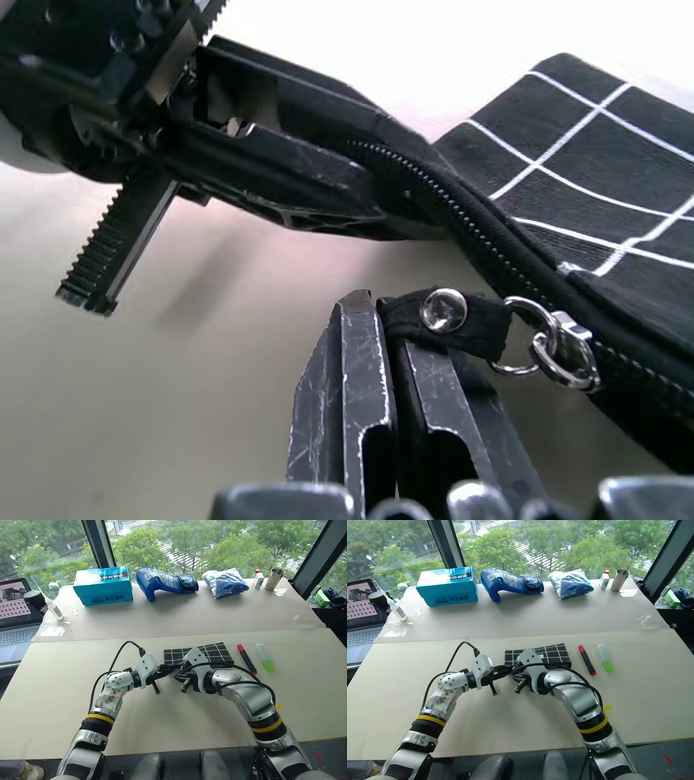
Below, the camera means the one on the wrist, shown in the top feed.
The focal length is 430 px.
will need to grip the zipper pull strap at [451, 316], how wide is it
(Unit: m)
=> My estimate is 0.011 m.
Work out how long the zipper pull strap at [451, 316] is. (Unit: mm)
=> I'd say 24 mm.
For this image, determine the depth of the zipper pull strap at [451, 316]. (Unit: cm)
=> The depth is 7.2 cm.
